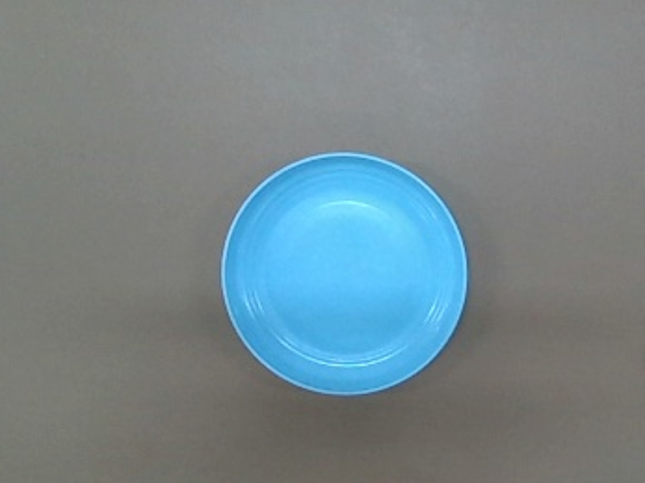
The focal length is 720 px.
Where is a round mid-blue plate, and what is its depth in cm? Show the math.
Pixel: (344, 255)
Edges: (222, 274), (465, 274)
Size in pixels = 465 - 222 = 243 px
Real size ≈ 19.7 cm
Depth = focal length · real size / size in pixels = 720 · 19.7 / 243 = 58.4 cm
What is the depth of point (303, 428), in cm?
62.2
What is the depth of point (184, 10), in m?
0.579
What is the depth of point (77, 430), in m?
0.620
